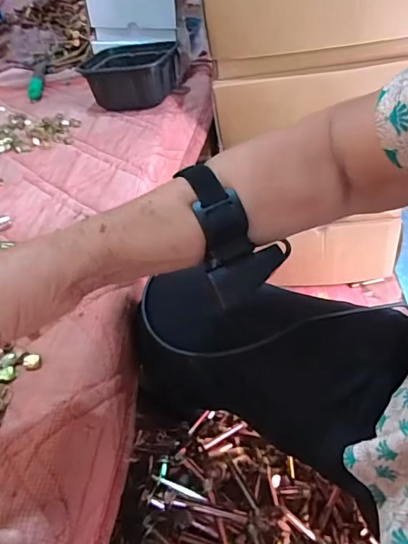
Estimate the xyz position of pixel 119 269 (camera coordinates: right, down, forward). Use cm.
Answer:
(-6.0, -0.3, 32.0)

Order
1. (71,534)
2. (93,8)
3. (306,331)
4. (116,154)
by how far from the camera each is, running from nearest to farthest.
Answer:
(71,534)
(306,331)
(116,154)
(93,8)

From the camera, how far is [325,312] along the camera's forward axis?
45.2 centimetres

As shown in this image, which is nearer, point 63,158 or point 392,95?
point 392,95

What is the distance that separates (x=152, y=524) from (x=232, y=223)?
34.9cm

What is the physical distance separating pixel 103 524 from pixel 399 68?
77.1cm

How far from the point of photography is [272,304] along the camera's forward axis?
1.500 ft

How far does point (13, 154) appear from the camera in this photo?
72.8 cm

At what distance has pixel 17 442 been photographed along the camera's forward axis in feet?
1.217

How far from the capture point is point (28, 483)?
1.138ft

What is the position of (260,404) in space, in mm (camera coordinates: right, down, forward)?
(60, 137, 469)

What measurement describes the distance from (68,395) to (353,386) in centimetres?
26.3

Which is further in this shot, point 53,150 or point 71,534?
point 53,150

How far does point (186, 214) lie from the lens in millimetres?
324

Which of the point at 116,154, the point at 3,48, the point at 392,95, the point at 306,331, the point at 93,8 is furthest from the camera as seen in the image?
the point at 3,48

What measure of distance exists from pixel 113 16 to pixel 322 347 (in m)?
0.741

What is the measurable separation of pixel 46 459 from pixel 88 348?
0.105 metres

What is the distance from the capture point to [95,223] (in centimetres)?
30.8

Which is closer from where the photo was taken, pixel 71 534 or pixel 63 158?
pixel 71 534

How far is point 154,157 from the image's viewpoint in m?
0.692

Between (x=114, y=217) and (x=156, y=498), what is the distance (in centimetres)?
35.9

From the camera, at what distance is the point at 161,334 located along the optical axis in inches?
17.76

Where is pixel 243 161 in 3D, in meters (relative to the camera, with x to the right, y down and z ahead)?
(0.031, -0.087, 0.336)
